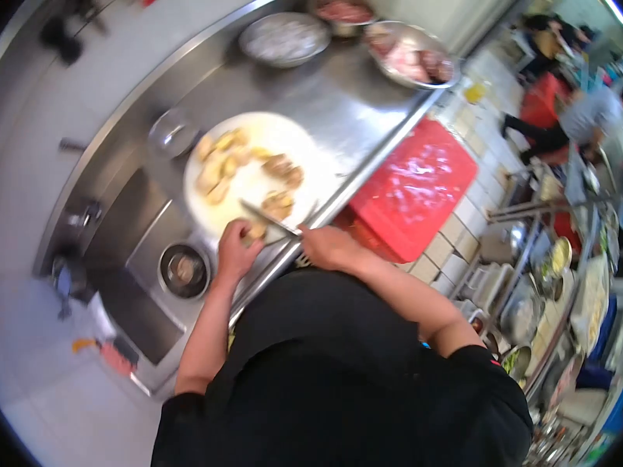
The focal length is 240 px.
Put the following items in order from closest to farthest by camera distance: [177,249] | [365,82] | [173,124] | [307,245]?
1. [307,245]
2. [173,124]
3. [365,82]
4. [177,249]

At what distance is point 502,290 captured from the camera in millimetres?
1000

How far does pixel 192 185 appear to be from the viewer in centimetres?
55.8

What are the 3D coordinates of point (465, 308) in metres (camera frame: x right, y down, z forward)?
(0.926, 0.467, 1.187)

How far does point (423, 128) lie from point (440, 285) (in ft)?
3.47

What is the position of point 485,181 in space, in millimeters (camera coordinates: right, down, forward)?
(1442, -416, 1581)

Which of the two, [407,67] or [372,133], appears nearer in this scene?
[407,67]

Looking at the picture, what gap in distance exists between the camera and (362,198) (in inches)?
38.02

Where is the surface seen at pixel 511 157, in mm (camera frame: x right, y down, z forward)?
(1846, -678, 1559)

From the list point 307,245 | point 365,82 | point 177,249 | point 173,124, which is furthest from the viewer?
point 177,249

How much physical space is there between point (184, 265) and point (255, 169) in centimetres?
64.4

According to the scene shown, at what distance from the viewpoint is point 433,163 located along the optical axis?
0.98m

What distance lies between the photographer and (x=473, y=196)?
61.67 inches

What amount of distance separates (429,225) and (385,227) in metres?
0.21

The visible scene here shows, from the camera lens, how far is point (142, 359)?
24.69 inches

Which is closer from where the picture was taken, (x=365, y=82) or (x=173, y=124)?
(x=173, y=124)

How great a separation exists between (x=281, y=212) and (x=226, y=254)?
16.9 cm

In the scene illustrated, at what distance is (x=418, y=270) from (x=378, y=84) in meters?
1.19

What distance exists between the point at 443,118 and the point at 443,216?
1249mm

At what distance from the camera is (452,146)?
38.93 inches

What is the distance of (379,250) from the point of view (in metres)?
1.05

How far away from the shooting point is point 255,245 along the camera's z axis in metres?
0.53
